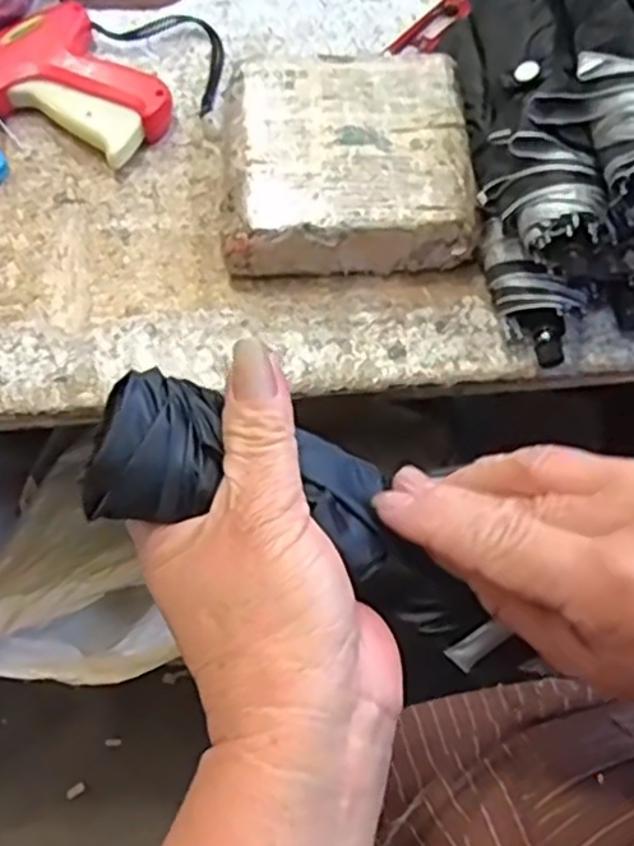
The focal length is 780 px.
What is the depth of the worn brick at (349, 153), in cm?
45.3
